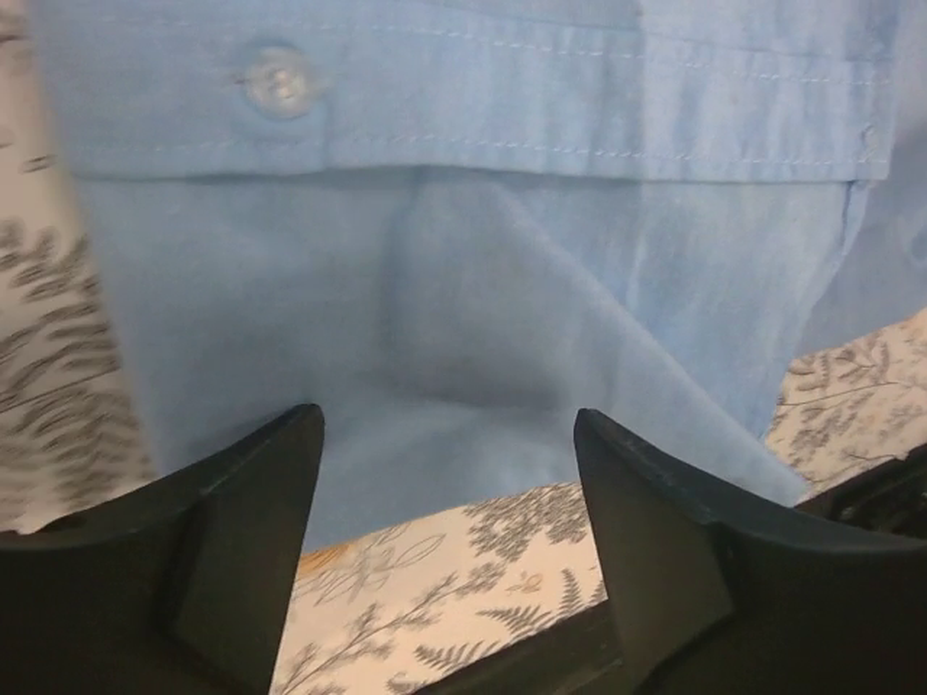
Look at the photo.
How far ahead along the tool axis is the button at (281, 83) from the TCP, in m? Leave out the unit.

0.022

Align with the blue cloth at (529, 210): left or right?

right

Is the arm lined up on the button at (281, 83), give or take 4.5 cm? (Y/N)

N

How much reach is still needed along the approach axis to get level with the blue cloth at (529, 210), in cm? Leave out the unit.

2.9

